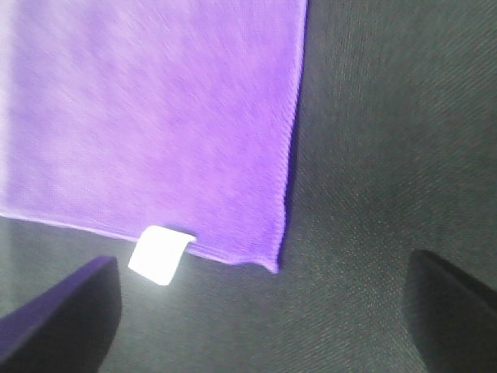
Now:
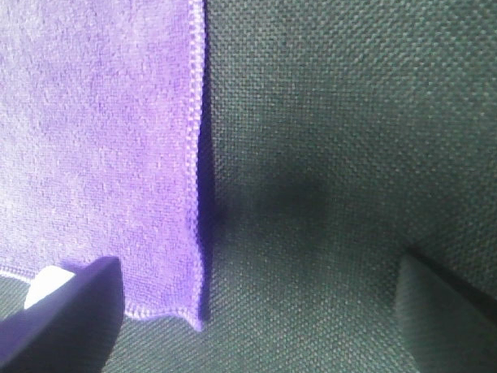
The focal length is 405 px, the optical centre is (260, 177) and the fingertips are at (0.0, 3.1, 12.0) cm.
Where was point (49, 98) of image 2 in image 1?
[177, 102]
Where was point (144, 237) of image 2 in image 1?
[240, 203]
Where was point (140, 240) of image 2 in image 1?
[235, 205]
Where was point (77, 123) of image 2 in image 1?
[197, 120]
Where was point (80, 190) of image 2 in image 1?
[191, 168]
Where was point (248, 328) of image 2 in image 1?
[313, 272]
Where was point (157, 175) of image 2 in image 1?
[256, 157]
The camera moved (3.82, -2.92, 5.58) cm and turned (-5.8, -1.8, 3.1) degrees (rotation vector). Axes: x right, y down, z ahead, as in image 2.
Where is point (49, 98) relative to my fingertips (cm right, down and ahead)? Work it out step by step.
Same point in image 1: (177, 102)
Lens distortion: small
Without the rotation = (177, 102) rotated by (5.8, 1.8, -3.1) degrees = (183, 64)
Shift in x = 183 - 49 = 134 px
Pixels from centre = 183 - 260 = -77 px
Depth = (focal length × move right - pixels from centre × move ahead) / shift = (405 × 3.82 - (-77) × 5.58) / 134 = (1547.1 - (-429.66)) / 134 = 1976.76 / 134 = 14.8 cm
Right of the camera = (x - centre x) × depth / focal length = (49 - 260) × 14.8 / 405 = -7.7 cm
Down from the camera = (y - centre y) × depth / focal length = (98 - 177) × 14.8 / 405 = -2.9 cm
From the fingertips = (right, down, depth) - fingertips = (-7.7, -2.9, 14.8) - (0.0, 3.1, 12.0) = (-7.7, -6.0, 2.8) cm
Between the fingers? no
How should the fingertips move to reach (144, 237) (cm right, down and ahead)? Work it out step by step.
Same point in image 1: (240, 203)
Lens distortion: small
Without the rotation = (240, 203) rotated by (5.8, 1.8, -3.1) degrees = (253, 163)
Shift in x = 253 - 144 = 109 px
Pixels from centre = 253 - 260 = -7 px
Depth = (focal length × move right - pixels from centre × move ahead) / shift = (405 × 3.82 - (-7) × 5.58) / 109 = (1547.1 - (-39.06)) / 109 = 1586.16 / 109 = 14.6 cm
Right of the camera = (x - centre x) × depth / focal length = (144 - 260) × 14.6 / 405 = -4.2 cm
Down from the camera = (y - centre y) × depth / focal length = (237 - 177) × 14.6 / 405 = 2.2 cm
From the fingertips = (right, down, depth) - fingertips = (-4.2, 2.2, 14.6) - (0.0, 3.1, 12.0) = (-4.2, -0.9, 2.6) cm
Between the fingers? no
